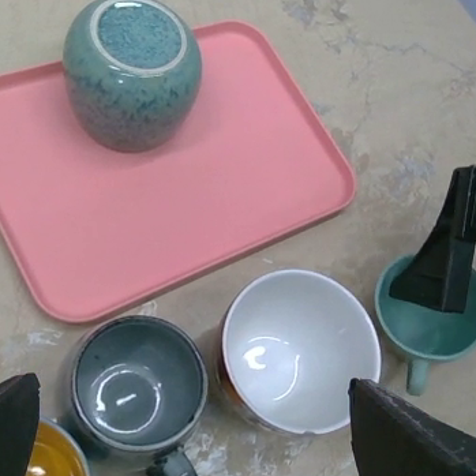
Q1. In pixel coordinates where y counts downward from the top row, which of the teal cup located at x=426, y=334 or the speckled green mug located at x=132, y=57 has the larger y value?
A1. the teal cup

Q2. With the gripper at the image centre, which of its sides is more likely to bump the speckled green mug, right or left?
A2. left

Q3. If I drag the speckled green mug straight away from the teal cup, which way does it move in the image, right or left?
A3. left

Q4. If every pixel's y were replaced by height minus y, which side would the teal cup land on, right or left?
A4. right

